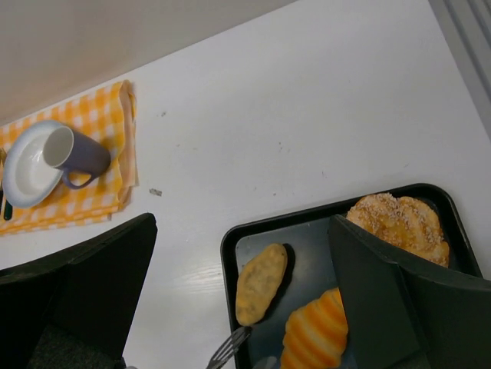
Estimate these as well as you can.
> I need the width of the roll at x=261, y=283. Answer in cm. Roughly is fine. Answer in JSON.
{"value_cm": 6}
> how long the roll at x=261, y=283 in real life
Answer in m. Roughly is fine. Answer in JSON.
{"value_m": 0.13}
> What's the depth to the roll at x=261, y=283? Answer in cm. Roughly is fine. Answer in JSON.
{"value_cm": 44}
